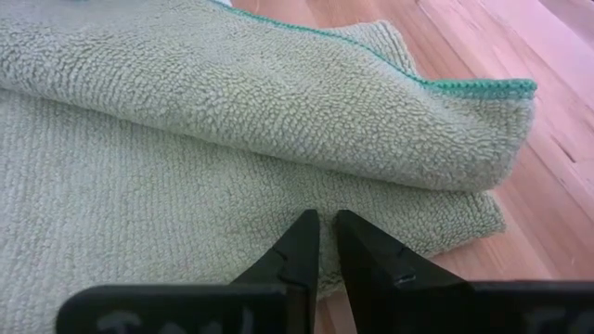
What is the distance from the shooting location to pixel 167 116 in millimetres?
110

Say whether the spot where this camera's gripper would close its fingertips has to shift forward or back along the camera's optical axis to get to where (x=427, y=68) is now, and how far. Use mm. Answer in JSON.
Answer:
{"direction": "forward", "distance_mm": 55}

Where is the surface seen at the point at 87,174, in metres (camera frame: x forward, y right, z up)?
(0.116, -0.082, -0.003)

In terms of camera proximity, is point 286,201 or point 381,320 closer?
point 381,320

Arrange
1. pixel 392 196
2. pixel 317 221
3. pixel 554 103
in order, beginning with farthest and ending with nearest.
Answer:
pixel 554 103, pixel 392 196, pixel 317 221

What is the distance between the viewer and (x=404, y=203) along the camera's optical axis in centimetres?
11.3

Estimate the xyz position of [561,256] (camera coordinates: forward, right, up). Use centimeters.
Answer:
(11.5, 10.2, -3.4)

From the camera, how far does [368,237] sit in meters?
0.080

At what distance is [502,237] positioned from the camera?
11.6 cm

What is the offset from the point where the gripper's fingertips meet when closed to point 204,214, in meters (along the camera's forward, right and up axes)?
(0.002, -0.045, 0.001)

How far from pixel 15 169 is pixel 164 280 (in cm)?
7.5

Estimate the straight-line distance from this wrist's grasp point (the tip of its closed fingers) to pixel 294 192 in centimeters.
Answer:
1.6

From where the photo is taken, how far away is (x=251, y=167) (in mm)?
119

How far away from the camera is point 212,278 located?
0.330 ft

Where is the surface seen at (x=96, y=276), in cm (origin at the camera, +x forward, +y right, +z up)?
(10.0, -6.8, -3.6)

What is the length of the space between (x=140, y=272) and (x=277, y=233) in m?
0.049

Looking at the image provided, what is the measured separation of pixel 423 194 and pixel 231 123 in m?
0.077

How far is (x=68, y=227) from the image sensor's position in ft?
0.352

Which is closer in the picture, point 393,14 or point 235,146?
point 235,146

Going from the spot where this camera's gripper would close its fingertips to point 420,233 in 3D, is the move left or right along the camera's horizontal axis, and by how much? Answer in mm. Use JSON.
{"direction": "right", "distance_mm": 34}

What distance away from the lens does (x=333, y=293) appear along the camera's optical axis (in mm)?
101

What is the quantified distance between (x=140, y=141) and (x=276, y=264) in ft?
0.294

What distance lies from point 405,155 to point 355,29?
90 mm

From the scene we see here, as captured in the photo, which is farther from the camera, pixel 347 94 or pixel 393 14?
pixel 393 14

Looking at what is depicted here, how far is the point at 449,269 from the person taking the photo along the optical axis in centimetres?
10.8

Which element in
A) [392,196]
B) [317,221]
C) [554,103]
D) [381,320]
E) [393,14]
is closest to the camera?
[381,320]

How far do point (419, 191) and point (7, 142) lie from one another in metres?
0.163
